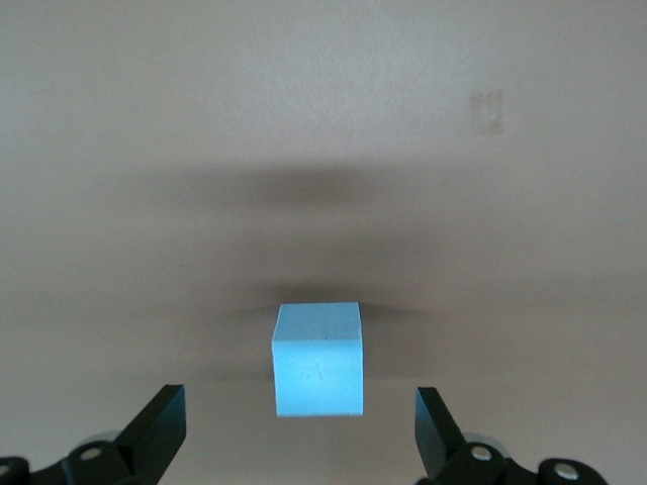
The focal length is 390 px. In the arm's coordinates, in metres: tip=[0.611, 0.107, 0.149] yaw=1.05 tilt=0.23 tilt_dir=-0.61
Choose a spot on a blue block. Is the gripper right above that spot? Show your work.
Blue block: at (317, 335)
Spot straight below the gripper: (316, 269)
Gap right in the picture ≈ 0.003 m
Gap up in the picture ≈ -0.020 m
Picture right, in the arm's axes = (cos(yaw), sin(yaw)) = (cos(1.05), sin(1.05)) = (0.498, 0.867)
Picture up, in the arm's axes = (-sin(yaw), cos(yaw)) = (-0.867, 0.498)
Move = gap right * picture right + gap up * picture up = 0.003 * (0.498, 0.867) + (-0.020) * (-0.867, 0.498) = (0.019, -0.007) m
New position = tip + move = (0.611, 0.107) + (0.019, -0.007) = (0.630, 0.100) m
Distance to move = sqrt(0.019^2 + (-0.007)^2) = 0.02025 m
Lined up (within 0.02 m)? 0.02025 >= 0.02, so no
